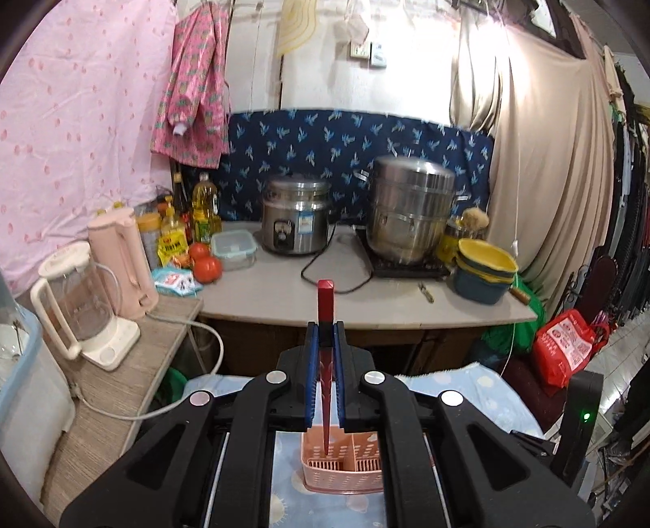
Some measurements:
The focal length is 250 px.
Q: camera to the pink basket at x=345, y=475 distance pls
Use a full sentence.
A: From where the picture was taken, the pink basket at x=345, y=475 is about 8.2 in away.
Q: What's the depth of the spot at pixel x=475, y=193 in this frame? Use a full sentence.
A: The spot at pixel x=475, y=193 sits 36.2 in from the camera.
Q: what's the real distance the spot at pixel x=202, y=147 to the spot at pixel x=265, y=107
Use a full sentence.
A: The direct distance between the spot at pixel x=202, y=147 and the spot at pixel x=265, y=107 works out to 13.2 in.
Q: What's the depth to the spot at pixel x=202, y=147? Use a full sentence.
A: In this image, the depth of the spot at pixel x=202, y=147 is roughly 33.5 in.
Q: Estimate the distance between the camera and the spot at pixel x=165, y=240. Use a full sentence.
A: Relative to the camera, the spot at pixel x=165, y=240 sits at a depth of 26.6 in.
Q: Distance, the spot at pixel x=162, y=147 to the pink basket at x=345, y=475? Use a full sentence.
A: The distance separating the spot at pixel x=162, y=147 and the pink basket at x=345, y=475 is roughly 39.5 in.
